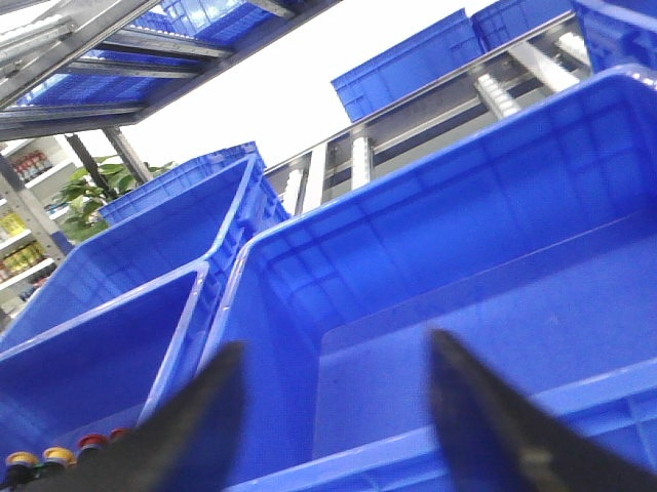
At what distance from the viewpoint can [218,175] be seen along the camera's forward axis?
898 mm

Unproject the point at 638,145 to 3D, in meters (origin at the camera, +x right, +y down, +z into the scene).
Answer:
(0.299, -0.086, 0.489)

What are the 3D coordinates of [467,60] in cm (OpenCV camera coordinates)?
(40.9, -49.9, 146.3)

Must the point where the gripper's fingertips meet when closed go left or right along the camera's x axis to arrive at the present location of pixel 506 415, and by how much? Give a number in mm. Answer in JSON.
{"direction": "right", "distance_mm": 25}

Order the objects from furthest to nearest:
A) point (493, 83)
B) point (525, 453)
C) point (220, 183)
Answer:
point (493, 83), point (220, 183), point (525, 453)

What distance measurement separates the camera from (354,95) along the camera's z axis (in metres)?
1.538

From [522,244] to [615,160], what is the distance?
12.3 cm

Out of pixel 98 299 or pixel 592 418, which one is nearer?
pixel 592 418

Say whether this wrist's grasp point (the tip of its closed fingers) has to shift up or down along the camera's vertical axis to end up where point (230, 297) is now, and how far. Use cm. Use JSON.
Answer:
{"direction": "down", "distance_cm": 3.1}

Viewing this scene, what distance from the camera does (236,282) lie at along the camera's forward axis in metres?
0.521

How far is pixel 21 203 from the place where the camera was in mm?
1572

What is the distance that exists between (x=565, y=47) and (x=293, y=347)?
2.742ft

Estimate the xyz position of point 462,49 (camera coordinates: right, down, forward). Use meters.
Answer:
(0.392, -0.530, 1.457)

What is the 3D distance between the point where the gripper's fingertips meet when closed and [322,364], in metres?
0.498

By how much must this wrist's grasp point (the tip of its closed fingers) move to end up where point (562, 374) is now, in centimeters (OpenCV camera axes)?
(19.9, 8.8, 31.9)

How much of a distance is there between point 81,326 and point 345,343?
0.345m

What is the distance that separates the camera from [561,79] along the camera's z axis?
0.855 metres

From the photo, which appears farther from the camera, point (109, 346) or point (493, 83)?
point (493, 83)

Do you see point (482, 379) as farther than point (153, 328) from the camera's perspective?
No

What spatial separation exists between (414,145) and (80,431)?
850 millimetres

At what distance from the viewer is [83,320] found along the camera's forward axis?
0.657 meters

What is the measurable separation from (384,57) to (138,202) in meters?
0.956

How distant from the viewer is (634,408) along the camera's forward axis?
0.243 meters

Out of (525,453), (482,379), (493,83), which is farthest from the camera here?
(493,83)

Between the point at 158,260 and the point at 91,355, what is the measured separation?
0.333 metres

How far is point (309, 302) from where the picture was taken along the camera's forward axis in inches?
24.23

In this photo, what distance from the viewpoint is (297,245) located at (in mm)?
573
